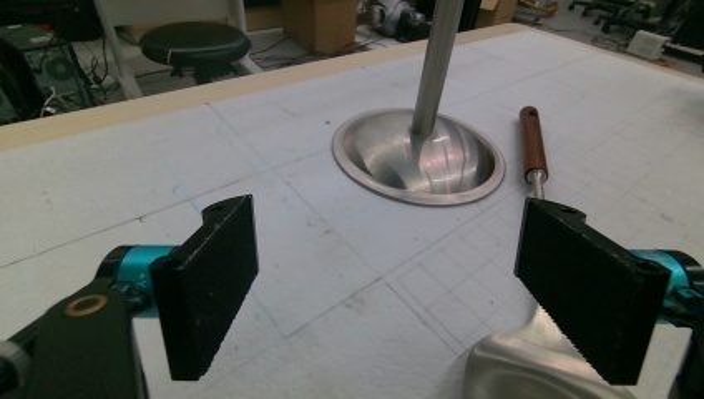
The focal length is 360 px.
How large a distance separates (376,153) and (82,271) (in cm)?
21.2

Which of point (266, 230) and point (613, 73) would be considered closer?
point (266, 230)

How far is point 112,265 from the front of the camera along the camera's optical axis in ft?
0.250

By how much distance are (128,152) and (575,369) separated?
0.327 m

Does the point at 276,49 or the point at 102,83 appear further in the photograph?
the point at 276,49

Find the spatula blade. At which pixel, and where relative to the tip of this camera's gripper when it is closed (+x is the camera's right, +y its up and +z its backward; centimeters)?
(532, 369), offset (7.4, -7.1, -5.2)

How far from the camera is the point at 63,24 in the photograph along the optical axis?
2.057 m

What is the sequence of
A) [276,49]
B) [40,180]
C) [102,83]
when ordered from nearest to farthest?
1. [40,180]
2. [102,83]
3. [276,49]

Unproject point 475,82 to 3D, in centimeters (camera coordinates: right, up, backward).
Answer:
(15.5, 14.7, -45.1)

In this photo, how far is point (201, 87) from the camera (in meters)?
0.394

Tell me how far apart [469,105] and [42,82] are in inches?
59.11

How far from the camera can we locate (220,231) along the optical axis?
3.19 inches

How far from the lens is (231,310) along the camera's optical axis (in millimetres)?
86

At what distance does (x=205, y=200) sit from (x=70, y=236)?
3.11 inches

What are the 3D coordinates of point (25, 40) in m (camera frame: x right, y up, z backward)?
(-1.121, 0.545, -1.231)

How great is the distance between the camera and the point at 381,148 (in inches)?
11.95

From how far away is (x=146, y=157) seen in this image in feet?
0.923

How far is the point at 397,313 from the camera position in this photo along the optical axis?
19.3cm
